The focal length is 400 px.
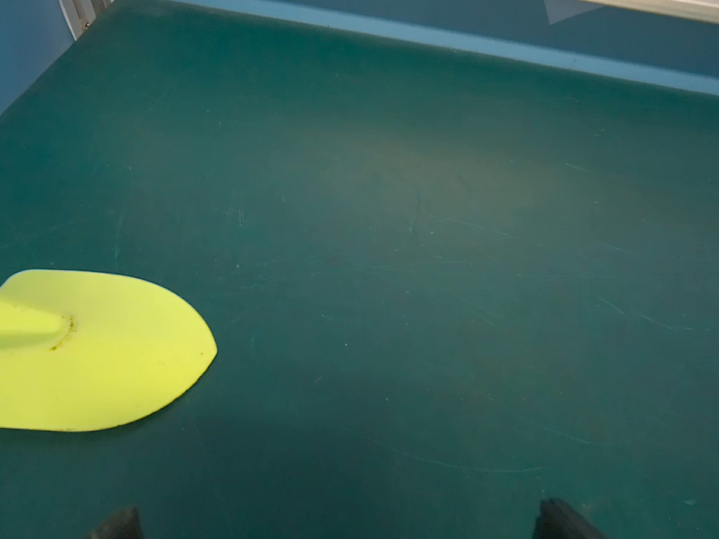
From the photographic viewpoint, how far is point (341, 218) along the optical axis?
0.795ft

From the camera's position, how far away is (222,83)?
312 millimetres

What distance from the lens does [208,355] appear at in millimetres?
175

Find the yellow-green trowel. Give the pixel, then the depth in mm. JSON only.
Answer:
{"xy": [70, 356], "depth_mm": 162}

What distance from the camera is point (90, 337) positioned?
17.0cm

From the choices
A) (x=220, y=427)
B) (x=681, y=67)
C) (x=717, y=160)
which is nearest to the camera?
(x=220, y=427)

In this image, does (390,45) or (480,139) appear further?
(390,45)

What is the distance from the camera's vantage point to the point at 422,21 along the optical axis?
35.8 centimetres

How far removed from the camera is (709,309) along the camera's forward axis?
245 millimetres

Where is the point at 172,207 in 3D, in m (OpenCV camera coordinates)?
(-0.110, -0.033, 0.228)

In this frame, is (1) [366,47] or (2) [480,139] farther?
(1) [366,47]

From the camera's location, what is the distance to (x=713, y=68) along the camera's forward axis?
0.374 meters

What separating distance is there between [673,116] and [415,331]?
13.38 inches

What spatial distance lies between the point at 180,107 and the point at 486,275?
9.33 inches

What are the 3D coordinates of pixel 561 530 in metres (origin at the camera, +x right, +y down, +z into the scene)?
(0.043, 0.052, 0.083)

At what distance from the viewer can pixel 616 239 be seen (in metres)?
0.269

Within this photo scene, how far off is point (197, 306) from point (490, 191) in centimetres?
20.0

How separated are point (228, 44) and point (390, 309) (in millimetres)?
278
